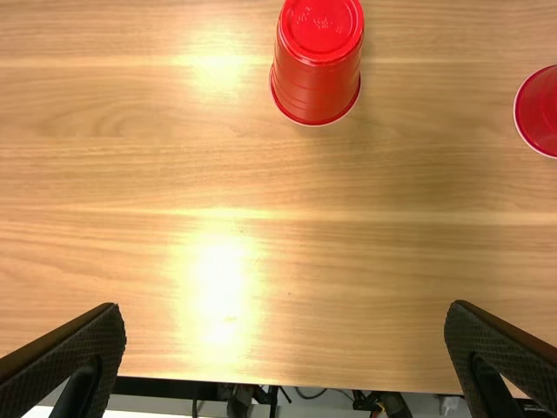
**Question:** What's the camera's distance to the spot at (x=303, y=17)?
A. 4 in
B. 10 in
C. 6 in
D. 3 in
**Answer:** B.

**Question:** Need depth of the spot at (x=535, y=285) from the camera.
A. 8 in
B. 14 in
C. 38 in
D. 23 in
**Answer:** B.

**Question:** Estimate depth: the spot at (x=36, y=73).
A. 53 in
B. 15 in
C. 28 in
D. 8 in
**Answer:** B.

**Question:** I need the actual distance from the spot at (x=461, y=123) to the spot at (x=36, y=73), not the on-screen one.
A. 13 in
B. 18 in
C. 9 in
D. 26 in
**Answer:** B.

